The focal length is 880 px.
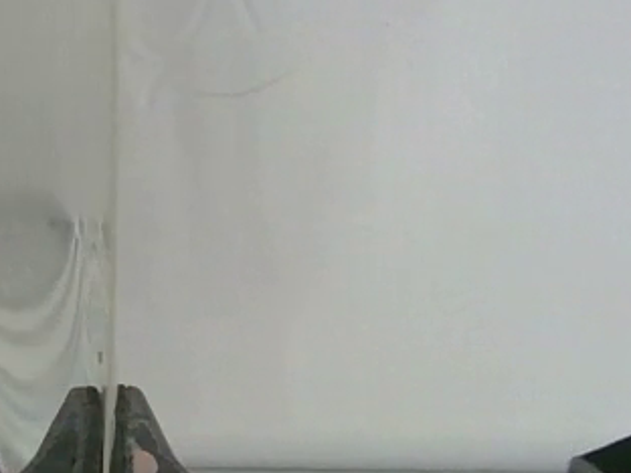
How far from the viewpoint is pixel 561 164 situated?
1.881ft

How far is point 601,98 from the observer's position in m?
0.545

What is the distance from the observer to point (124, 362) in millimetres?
686

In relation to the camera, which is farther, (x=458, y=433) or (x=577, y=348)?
(x=458, y=433)

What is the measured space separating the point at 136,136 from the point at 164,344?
7.70 inches

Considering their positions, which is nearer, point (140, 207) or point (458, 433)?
point (140, 207)

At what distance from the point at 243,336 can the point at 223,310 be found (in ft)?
0.102

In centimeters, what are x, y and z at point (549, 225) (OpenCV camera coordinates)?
(14.3, -0.6, 60.5)

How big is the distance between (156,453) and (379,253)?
20.28 inches

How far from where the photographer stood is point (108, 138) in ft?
1.779

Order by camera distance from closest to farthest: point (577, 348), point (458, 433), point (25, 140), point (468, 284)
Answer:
point (25, 140), point (468, 284), point (577, 348), point (458, 433)

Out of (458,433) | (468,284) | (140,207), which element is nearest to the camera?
(140,207)

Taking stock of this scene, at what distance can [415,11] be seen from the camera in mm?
501

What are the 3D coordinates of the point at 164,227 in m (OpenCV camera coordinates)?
(-0.104, -0.006, 0.594)

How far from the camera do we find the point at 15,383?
700mm

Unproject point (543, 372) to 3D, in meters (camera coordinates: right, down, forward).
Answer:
(0.164, 0.103, 0.701)

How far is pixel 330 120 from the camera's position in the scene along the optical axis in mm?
543

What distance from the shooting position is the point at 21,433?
2.443ft

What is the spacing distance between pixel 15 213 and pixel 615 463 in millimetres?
453

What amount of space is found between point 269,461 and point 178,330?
0.182 metres

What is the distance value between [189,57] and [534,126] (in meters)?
0.206

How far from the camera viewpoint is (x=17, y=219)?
582 millimetres

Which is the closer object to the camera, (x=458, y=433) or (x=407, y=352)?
(x=407, y=352)
